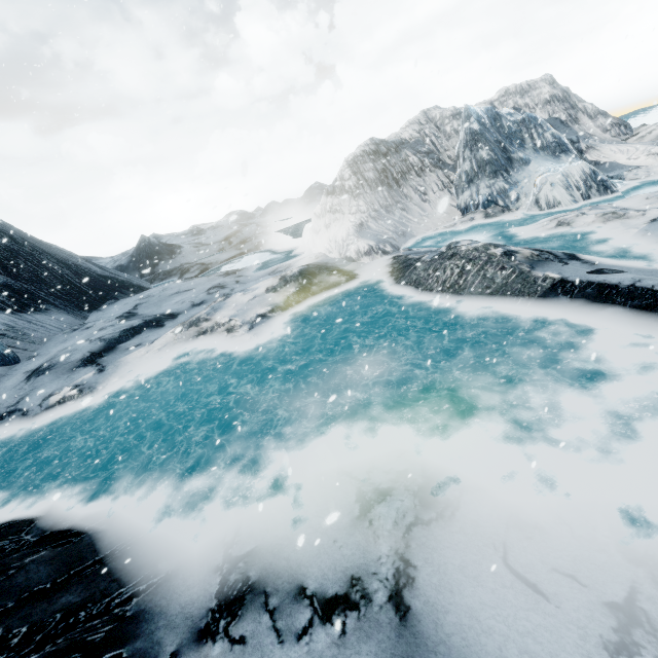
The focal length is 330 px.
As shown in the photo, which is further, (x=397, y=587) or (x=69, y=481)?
(x=69, y=481)

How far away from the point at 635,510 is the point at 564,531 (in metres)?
0.83

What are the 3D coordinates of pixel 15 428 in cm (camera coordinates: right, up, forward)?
(-971, -308, 1020)

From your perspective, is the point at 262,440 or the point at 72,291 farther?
the point at 72,291

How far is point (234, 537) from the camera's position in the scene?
15.3ft

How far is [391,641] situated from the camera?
3.04 metres

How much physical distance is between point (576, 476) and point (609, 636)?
5.80 ft

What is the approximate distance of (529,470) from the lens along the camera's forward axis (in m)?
4.42

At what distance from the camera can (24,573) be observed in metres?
4.66

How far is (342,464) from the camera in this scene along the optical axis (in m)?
5.31

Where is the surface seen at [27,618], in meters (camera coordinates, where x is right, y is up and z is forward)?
(-3.68, -3.53, 4.01)

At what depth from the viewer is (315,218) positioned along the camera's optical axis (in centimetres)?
1981

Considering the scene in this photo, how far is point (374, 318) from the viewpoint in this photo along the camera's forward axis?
10.2m

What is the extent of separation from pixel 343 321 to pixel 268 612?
25.8 feet

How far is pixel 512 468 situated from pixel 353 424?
2.68 m

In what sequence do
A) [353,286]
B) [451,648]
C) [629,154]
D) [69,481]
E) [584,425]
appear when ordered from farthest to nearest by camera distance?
[629,154] → [353,286] → [69,481] → [584,425] → [451,648]

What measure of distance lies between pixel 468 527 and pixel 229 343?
9.05 meters

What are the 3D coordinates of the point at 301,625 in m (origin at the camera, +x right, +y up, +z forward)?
(-0.27, -2.98, 3.30)

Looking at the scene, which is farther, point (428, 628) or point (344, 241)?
point (344, 241)

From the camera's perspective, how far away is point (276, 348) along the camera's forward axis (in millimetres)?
10141

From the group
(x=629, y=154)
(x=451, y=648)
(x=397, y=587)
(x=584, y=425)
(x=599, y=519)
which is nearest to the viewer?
(x=451, y=648)

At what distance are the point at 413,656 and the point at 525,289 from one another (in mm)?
7732

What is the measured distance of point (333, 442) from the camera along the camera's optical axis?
5871mm
